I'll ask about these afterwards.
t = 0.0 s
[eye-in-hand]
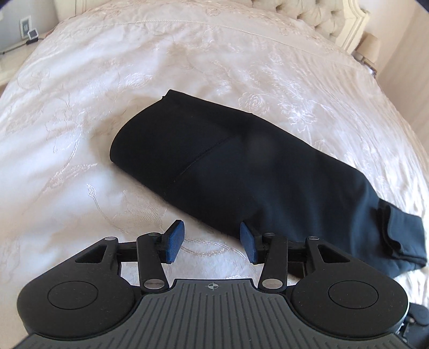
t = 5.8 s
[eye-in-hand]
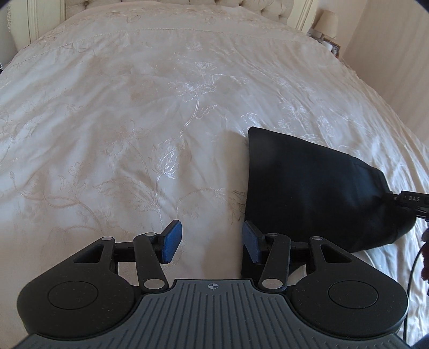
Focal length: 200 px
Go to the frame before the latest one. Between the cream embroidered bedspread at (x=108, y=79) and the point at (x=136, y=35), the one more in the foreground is the cream embroidered bedspread at (x=108, y=79).
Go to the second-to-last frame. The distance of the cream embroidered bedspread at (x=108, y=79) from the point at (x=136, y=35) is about 187 millimetres.
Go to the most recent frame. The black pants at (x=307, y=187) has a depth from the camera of 253 millimetres.
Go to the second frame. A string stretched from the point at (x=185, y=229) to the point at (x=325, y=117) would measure 409 millimetres.
